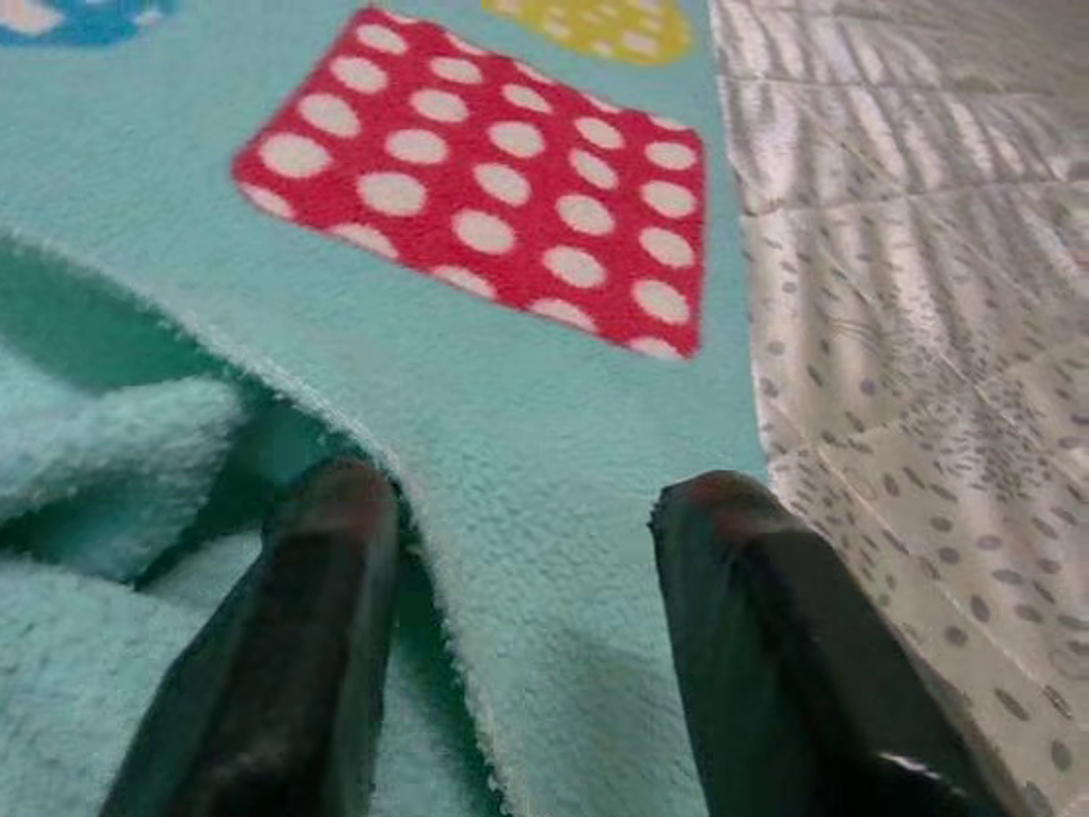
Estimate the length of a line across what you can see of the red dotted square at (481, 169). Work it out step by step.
Actual span ≈ 13.5 cm
Edges: (293, 95), (703, 257)
Span in pixels = √((703 - 293)² + (257 - 95)²) = 441 px
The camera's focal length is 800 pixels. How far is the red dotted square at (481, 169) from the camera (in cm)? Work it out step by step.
Distance from the camera = focal length × actual span / span in pixels = 800 × 13.5 / 441 = 24.5 cm
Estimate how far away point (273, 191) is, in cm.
20.1
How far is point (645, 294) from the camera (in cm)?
23.0
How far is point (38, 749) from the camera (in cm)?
8.6
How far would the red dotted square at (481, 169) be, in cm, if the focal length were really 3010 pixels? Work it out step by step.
Distance from the camera = focal length × actual span / span in pixels = 3010 × 13.5 / 441 = 92.1 cm
